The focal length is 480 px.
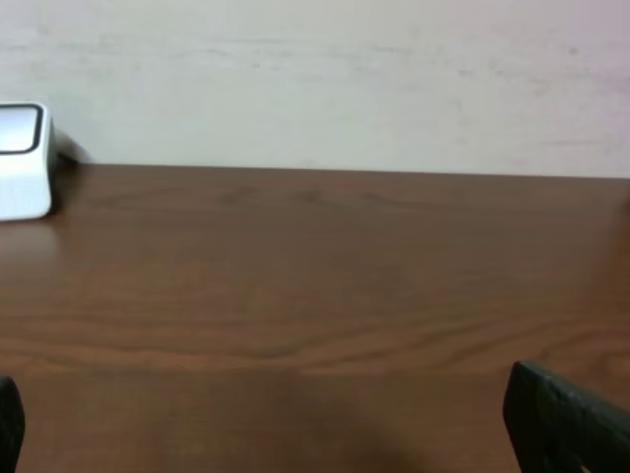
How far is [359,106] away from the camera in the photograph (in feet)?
1.931

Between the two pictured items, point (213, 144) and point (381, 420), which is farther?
point (213, 144)

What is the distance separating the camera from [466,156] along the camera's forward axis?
2.095ft

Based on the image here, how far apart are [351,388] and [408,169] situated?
0.387 metres

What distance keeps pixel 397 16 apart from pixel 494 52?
12.3cm

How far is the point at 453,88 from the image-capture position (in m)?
0.592

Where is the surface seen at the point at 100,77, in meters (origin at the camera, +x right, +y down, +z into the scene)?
(-0.251, -0.187, 0.531)

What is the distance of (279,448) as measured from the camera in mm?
268

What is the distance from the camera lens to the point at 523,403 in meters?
0.096

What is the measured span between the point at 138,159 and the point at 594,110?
1.868 ft

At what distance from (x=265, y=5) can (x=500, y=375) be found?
0.430m

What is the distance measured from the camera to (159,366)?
308 millimetres

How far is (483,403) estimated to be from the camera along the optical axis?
0.317 metres

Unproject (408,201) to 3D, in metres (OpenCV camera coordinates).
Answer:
(0.105, -0.039, 0.562)

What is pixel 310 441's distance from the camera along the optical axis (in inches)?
10.80

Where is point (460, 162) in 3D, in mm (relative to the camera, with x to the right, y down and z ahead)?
(184, -96, 641)

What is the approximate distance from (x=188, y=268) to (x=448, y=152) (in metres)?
0.383

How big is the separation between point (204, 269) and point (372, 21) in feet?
1.113

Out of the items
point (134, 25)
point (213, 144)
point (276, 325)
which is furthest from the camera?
point (213, 144)

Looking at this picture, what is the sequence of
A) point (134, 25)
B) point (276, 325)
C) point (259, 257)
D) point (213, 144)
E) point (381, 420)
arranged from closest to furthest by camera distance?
point (381, 420) → point (276, 325) → point (259, 257) → point (134, 25) → point (213, 144)

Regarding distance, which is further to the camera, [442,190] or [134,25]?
[442,190]

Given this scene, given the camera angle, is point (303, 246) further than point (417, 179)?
No

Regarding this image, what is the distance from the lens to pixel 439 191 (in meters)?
0.594
